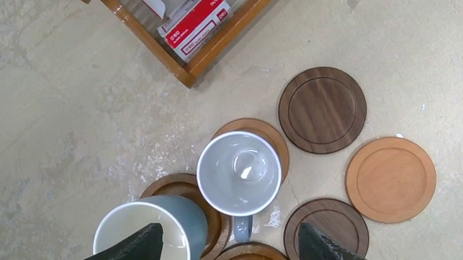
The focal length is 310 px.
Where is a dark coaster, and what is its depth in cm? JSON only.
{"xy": [322, 109], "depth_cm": 32.5}
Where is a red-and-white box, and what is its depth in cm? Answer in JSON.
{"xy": [193, 22], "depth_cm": 29.9}
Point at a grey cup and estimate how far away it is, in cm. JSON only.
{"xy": [239, 173], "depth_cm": 33.5}
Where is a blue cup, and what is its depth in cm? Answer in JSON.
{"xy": [193, 223], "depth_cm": 27.6}
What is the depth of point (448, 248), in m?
0.326
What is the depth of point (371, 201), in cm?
32.6
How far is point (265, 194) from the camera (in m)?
0.275
